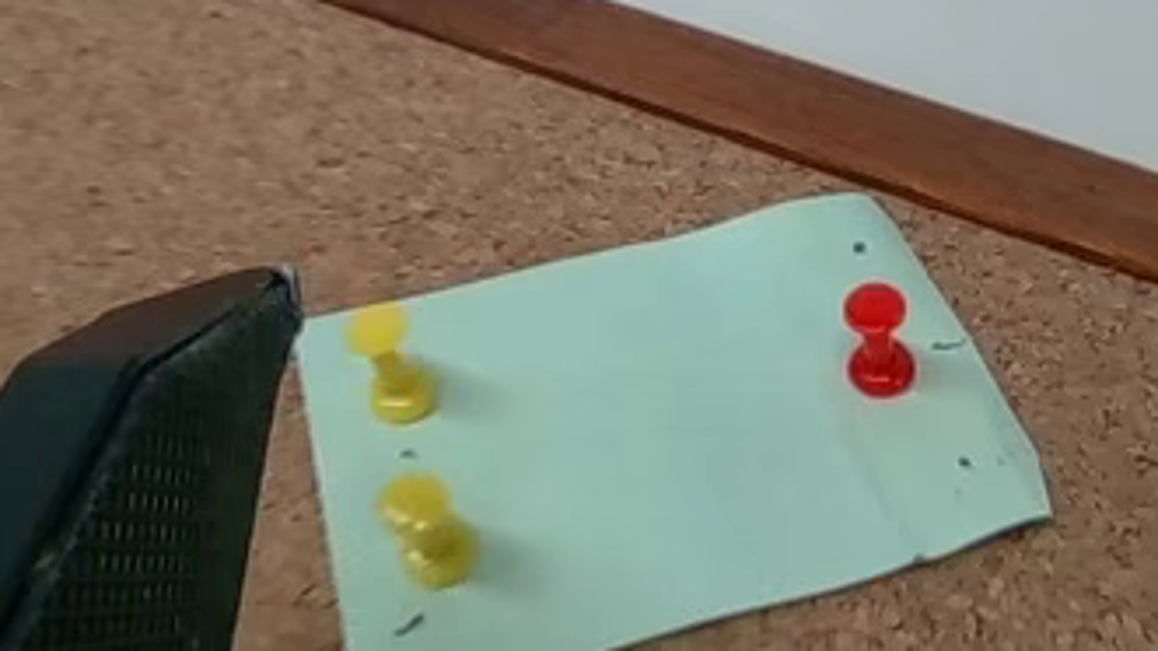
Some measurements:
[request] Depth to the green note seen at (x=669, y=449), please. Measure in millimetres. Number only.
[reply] 148
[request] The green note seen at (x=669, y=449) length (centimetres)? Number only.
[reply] 7.5
